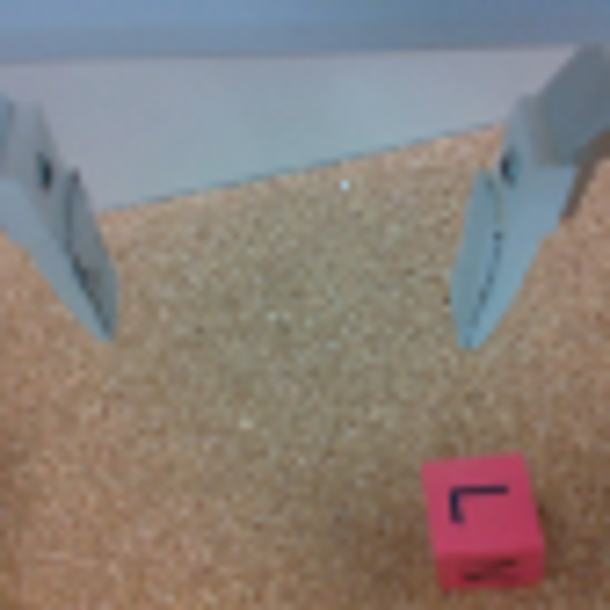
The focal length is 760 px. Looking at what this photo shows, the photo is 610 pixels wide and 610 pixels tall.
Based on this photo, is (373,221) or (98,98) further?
(98,98)

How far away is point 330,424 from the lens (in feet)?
1.078

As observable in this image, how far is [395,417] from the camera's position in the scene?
32.5 centimetres

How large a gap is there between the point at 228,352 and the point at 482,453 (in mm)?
128

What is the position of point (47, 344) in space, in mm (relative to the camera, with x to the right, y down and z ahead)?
(-134, 20, 387)

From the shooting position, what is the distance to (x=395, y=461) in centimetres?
31.2

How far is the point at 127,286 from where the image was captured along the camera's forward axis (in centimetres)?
40.3

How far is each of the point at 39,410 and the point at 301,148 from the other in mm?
198

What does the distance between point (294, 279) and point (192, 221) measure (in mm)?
77

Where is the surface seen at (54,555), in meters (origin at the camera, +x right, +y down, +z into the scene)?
(-0.105, 0.102, 0.314)

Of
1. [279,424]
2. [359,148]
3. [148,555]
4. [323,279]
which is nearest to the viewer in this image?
[148,555]

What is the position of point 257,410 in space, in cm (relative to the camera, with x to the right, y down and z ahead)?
(-2.4, 4.7, 34.0)

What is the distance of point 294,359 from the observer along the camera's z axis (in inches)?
13.93

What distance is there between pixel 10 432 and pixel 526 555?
0.236 meters

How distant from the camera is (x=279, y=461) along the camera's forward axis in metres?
0.322

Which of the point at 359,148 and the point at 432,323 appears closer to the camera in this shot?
the point at 432,323

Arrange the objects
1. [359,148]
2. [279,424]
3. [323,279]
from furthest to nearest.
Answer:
[359,148] > [323,279] > [279,424]

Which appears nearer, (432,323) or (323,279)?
(432,323)

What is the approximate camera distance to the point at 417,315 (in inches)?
14.06

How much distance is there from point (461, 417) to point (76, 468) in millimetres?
169

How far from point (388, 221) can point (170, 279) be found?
0.118 m

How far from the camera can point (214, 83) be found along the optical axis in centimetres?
45.6

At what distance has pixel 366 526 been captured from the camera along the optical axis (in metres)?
0.297
